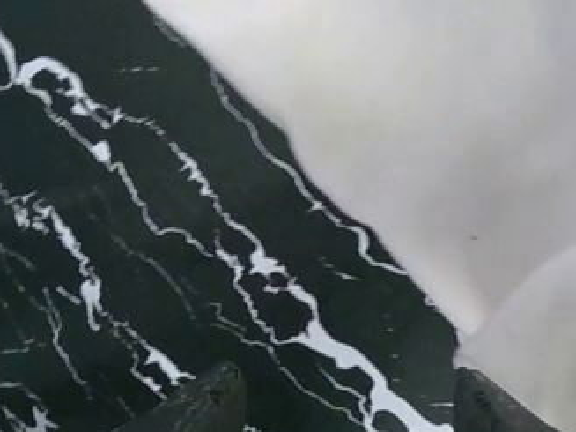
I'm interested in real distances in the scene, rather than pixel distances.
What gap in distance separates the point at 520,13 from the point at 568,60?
1.5 centimetres

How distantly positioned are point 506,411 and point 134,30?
166 millimetres

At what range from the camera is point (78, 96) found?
24.1cm

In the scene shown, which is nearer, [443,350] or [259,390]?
[443,350]

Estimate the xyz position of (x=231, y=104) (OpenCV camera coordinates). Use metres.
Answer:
(-0.016, -0.032, 0.211)

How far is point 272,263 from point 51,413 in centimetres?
14.5

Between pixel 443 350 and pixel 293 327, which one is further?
pixel 293 327

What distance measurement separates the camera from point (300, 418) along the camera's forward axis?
0.755ft

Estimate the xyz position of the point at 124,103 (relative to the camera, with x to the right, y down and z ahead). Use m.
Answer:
(-0.052, -0.036, 0.231)

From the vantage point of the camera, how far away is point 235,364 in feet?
0.781

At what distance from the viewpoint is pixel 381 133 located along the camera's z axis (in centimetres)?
17.7

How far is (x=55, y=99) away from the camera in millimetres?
246

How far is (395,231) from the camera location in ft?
0.595

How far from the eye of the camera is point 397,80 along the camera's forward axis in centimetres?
17.2

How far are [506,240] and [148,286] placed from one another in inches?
5.22

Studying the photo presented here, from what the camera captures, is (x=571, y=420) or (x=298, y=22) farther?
(x=298, y=22)

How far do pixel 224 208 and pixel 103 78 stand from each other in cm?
5.8

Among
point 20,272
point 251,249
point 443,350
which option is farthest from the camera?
point 20,272

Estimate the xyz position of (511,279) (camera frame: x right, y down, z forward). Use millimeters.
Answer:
(57, 16, 169)

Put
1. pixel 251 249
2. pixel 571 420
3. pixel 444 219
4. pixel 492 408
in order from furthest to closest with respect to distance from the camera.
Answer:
1. pixel 251 249
2. pixel 444 219
3. pixel 571 420
4. pixel 492 408

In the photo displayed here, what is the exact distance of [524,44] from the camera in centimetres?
15.9

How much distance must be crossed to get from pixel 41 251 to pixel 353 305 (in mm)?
132

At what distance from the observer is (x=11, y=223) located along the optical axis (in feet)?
0.906
